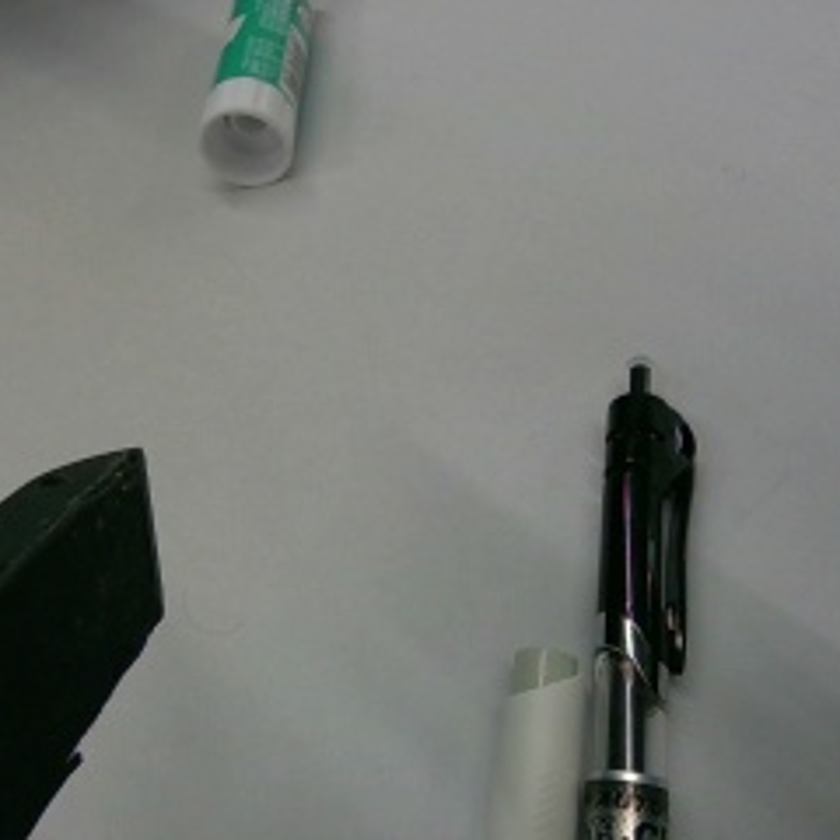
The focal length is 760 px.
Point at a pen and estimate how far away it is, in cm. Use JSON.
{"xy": [649, 439], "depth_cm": 14.0}
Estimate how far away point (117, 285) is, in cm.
20.6
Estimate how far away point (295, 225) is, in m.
0.206
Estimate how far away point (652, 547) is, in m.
0.129
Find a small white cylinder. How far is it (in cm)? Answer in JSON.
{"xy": [250, 113], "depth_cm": 20.0}
